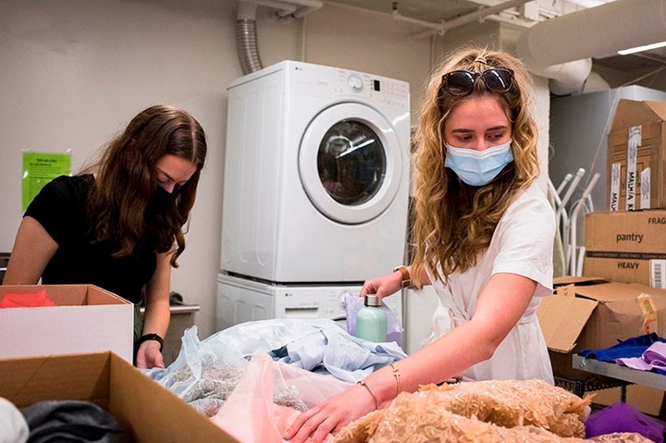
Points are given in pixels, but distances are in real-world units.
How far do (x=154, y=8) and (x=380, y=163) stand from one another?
1.38 m

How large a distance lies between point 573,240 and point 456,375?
9.31ft

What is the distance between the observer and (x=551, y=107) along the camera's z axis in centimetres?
433

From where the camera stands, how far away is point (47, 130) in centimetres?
291

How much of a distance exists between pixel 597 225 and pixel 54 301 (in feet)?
7.40

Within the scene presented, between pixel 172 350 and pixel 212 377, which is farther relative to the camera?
pixel 172 350

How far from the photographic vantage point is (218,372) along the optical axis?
1092mm

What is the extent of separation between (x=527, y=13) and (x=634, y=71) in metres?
1.77

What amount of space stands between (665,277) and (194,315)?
2101mm

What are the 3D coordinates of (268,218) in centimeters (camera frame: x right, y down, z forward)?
(-30, -1, 286)

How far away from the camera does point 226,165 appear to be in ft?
10.7

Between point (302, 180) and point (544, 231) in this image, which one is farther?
point (302, 180)

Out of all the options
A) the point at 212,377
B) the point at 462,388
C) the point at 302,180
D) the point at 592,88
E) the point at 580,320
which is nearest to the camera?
the point at 462,388

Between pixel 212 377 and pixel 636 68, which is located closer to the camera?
pixel 212 377

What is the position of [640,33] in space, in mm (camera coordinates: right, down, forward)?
(1433, -875, 2900)

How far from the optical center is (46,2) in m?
2.88

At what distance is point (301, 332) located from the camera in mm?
1362

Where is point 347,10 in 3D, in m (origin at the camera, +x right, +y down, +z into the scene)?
(0.09, -1.25, 3.70)

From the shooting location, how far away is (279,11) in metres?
3.38

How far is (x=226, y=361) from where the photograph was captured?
3.97 ft

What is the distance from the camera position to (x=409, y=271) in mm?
1711

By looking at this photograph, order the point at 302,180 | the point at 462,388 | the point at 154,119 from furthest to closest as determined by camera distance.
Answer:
the point at 302,180 → the point at 154,119 → the point at 462,388

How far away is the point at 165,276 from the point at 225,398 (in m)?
0.91
